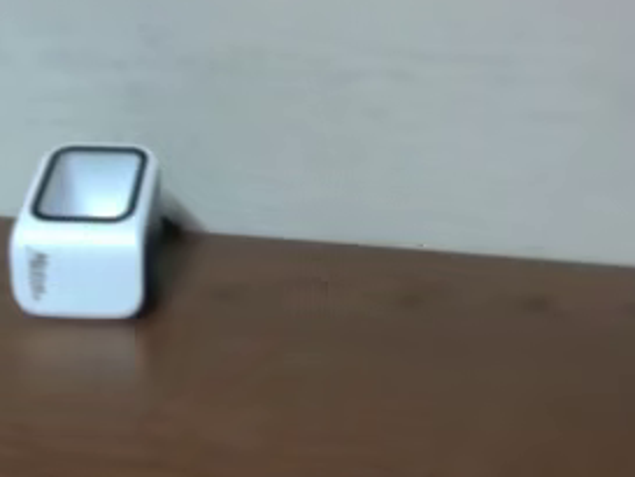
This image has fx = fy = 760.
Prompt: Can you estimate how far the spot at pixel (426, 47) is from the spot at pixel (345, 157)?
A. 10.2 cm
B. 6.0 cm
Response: A. 10.2 cm

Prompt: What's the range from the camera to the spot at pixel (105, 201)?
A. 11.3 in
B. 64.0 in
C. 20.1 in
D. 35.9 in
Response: C. 20.1 in

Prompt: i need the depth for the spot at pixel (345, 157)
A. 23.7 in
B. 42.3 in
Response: A. 23.7 in

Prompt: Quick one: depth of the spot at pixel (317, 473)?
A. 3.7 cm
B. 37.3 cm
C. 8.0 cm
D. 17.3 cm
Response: B. 37.3 cm

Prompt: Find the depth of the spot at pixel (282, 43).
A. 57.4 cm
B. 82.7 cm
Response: A. 57.4 cm

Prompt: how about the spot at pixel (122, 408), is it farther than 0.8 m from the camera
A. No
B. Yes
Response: A. No

